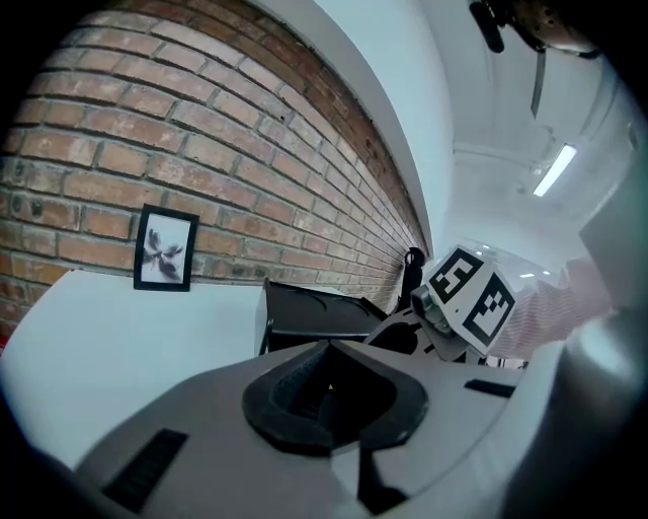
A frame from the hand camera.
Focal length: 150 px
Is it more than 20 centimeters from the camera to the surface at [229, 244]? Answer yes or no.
yes
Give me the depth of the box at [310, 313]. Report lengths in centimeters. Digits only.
23.0
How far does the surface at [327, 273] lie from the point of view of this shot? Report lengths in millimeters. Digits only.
616
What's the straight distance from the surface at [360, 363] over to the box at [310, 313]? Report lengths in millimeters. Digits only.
162
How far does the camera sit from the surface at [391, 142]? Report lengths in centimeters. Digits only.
52.3
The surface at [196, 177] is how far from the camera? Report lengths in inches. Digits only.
8.9
